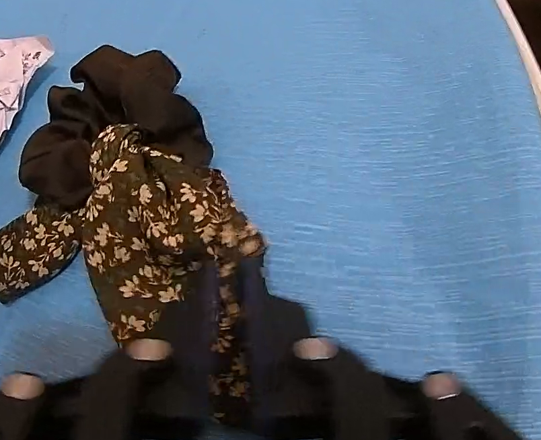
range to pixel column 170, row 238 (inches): 4.9
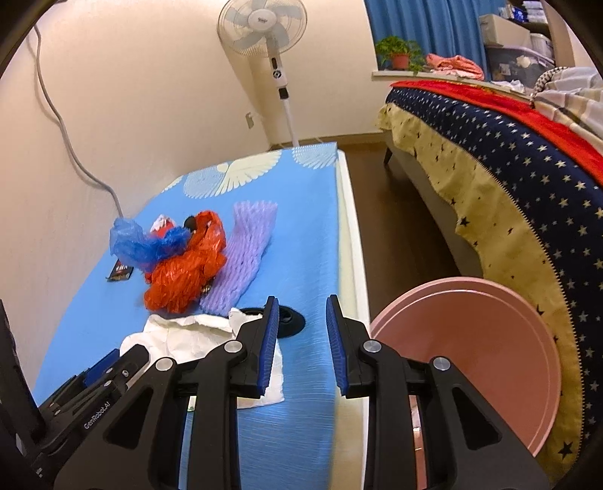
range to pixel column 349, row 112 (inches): 50.3
